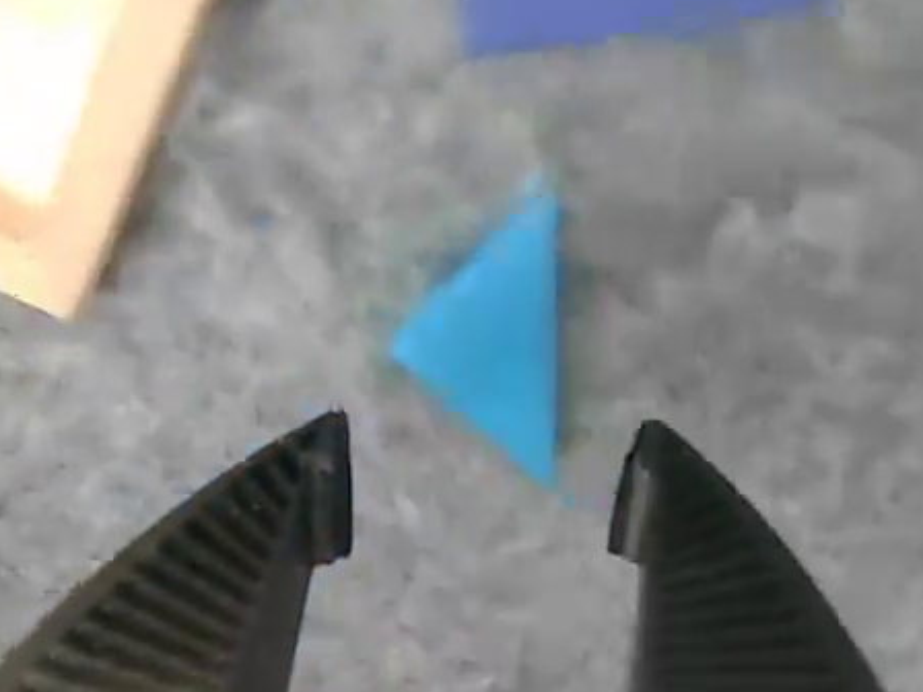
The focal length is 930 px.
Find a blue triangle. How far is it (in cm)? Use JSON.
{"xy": [481, 342], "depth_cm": 14.7}
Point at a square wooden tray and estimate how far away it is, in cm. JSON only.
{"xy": [27, 229], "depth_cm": 13.6}
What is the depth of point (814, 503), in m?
0.16
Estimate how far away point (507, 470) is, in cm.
16.0
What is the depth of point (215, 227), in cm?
14.0
